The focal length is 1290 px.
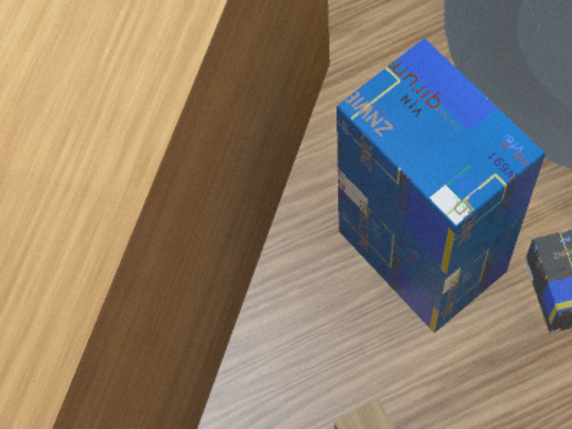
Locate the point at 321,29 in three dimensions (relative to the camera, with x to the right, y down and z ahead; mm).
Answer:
(21, -111, 771)

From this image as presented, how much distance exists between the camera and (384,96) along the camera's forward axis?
63.7 centimetres

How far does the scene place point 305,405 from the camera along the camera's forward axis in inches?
29.61

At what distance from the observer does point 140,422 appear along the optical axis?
604 mm

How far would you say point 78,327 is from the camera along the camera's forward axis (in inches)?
19.05

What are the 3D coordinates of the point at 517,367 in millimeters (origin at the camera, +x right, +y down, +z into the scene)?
(135, 89, 755)

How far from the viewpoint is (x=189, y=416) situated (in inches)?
28.22

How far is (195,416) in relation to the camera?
733mm

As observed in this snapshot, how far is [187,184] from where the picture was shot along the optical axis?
56.0 cm

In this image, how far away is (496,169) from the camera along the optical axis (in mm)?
619

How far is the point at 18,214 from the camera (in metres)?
0.503
